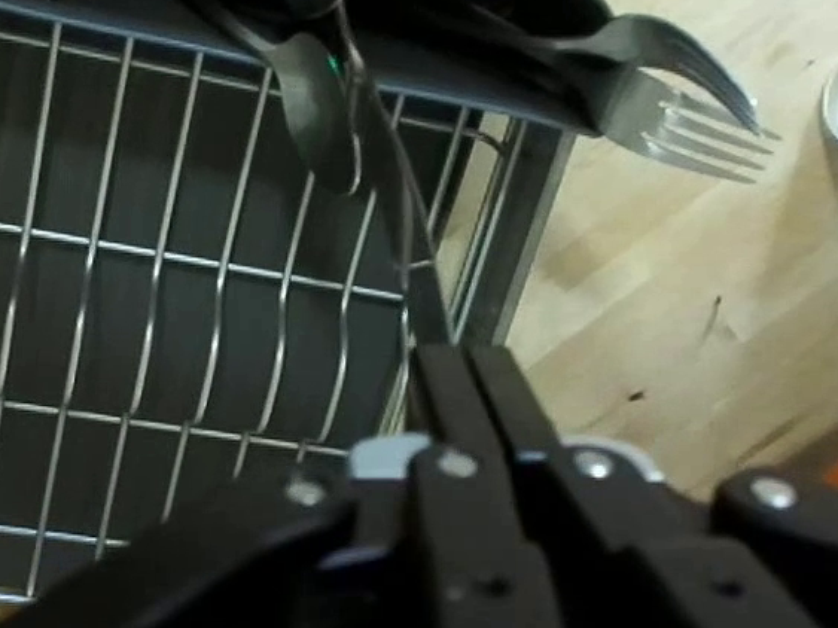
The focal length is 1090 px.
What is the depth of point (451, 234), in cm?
52.4
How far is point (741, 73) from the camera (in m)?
0.547
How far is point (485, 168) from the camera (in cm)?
50.9
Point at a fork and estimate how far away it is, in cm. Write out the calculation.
Position in the image: (670, 125)
Edge pixels: (607, 97), (762, 168)
Apparent size = sqrt((762 - 607)^2 + (168 - 97)^2) = 170 px
True size ≈ 5.7 cm
Depth = focal length * true size / apparent size = 1090 * 5.7 / 170 = 36.5 cm
